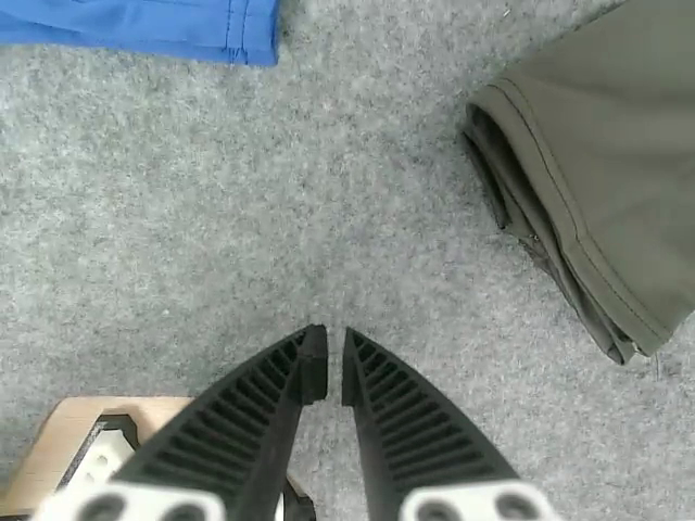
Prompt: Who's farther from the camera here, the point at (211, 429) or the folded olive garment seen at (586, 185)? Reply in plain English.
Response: Given the point at (211, 429) and the folded olive garment seen at (586, 185), the farther one from the lens is the folded olive garment seen at (586, 185).

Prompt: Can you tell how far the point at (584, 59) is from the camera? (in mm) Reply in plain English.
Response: Along the camera's viewing axis, the point at (584, 59) is 231 millimetres out.

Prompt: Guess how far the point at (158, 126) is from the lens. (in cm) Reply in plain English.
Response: The point at (158, 126) has a depth from the camera of 22.0 centimetres.

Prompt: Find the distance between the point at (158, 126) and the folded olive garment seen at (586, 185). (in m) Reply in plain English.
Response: The segment joining the point at (158, 126) and the folded olive garment seen at (586, 185) has a length of 0.199 metres.

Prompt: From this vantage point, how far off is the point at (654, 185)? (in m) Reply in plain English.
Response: The point at (654, 185) sits 0.243 metres from the camera.

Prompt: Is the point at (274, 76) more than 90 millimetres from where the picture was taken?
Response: yes

